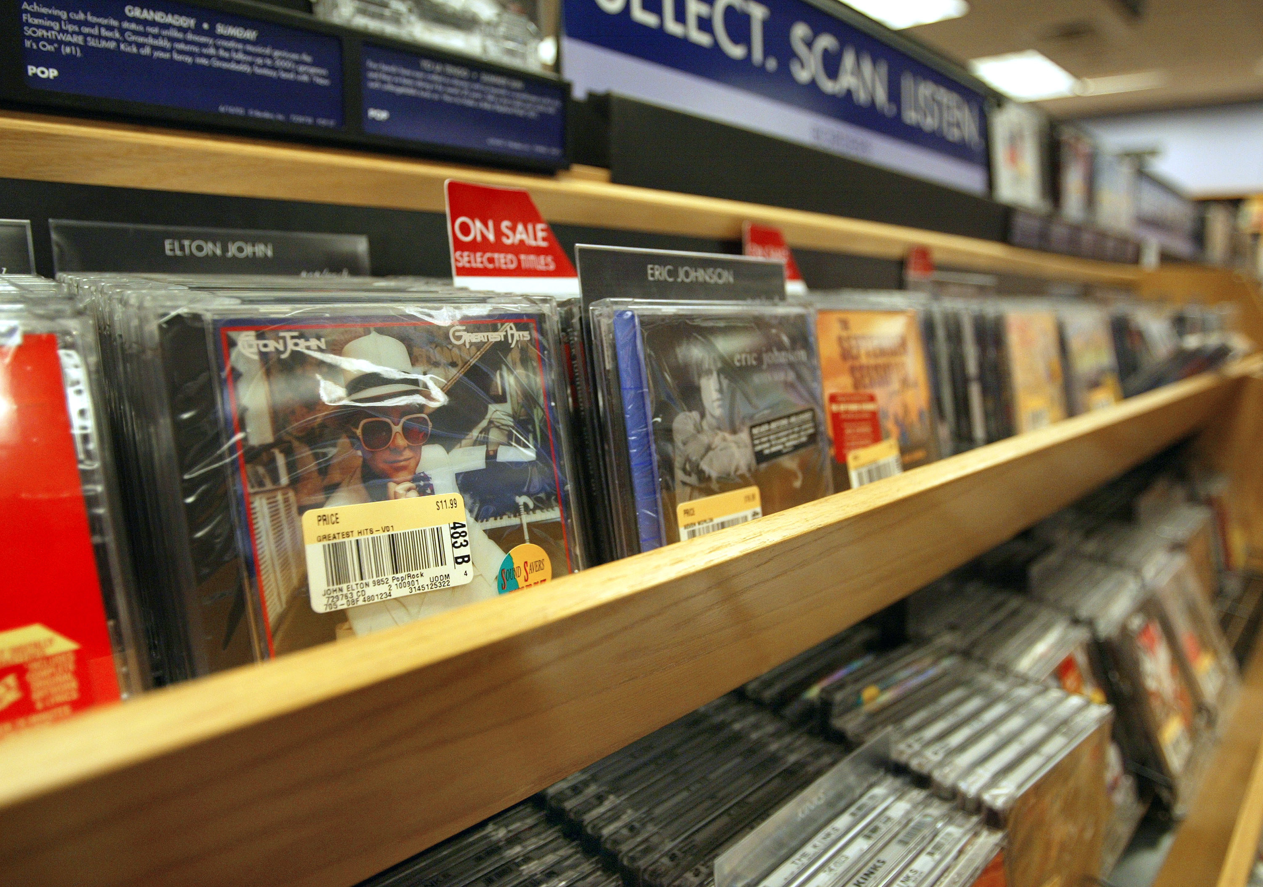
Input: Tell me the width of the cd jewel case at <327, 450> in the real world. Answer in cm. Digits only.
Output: 14
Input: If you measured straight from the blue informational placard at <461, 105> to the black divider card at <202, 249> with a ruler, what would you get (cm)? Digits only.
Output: 13
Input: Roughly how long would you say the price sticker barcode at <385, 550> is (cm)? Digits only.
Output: 5
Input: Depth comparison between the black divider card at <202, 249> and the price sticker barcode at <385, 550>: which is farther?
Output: black divider card
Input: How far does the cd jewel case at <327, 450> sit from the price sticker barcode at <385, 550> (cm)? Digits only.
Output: 4
